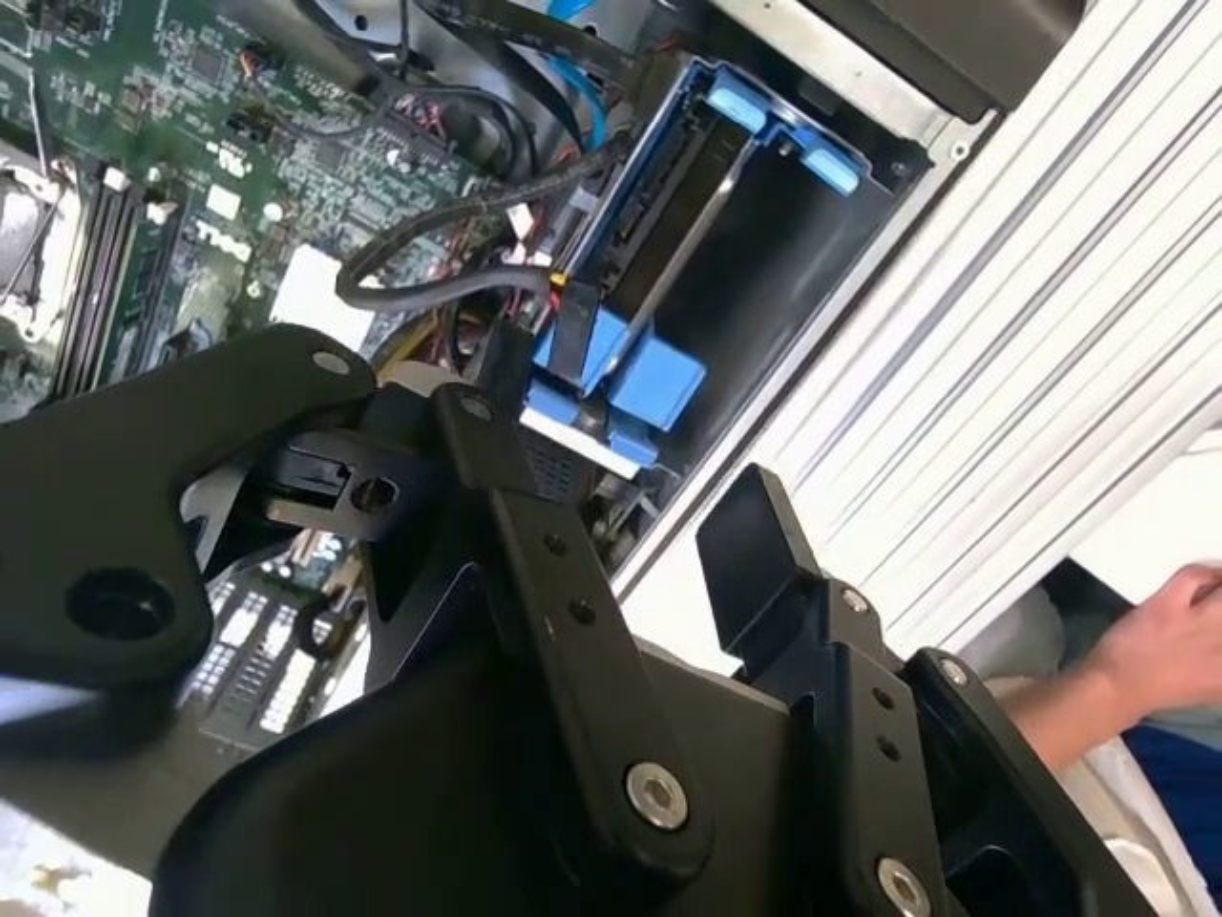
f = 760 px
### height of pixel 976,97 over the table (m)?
It's 0.166 m up.

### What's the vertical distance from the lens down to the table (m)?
The camera is at 0.375 m.

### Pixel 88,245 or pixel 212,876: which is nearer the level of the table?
Pixel 88,245 is lower.

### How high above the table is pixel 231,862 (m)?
Its height is 0.346 m.

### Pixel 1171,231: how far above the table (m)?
Its height is 0.000 m.

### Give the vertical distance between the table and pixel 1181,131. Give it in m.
It's 0.000 m up.

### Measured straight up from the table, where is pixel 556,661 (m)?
It's 0.324 m up.

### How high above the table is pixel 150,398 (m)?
Its height is 0.304 m.

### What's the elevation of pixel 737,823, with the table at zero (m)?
Its height is 0.329 m.

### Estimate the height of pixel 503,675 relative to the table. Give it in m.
Its height is 0.320 m.

